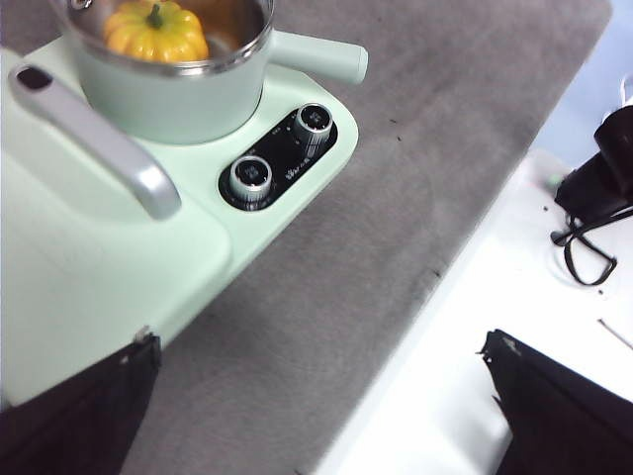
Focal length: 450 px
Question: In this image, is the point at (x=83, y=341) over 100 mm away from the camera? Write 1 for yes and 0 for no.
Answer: 1

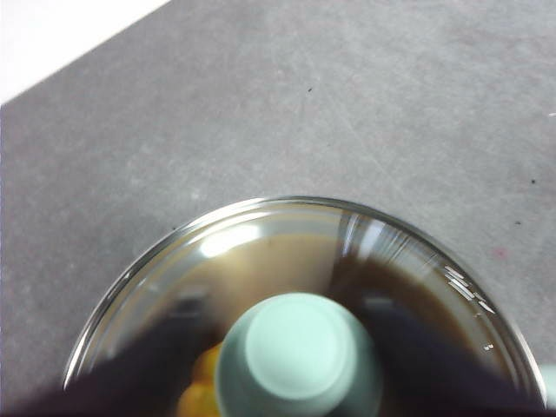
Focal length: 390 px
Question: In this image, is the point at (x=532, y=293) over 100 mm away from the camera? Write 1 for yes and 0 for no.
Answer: 1

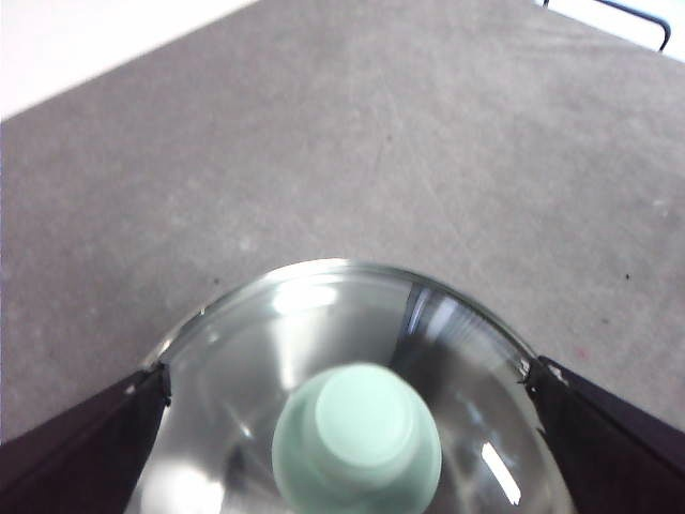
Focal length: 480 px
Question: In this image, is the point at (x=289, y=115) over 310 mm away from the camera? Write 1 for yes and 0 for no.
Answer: 1

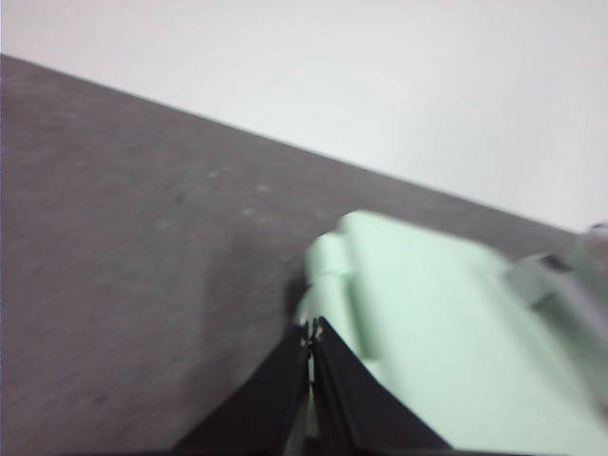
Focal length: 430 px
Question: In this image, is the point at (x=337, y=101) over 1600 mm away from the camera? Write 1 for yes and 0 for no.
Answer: 0

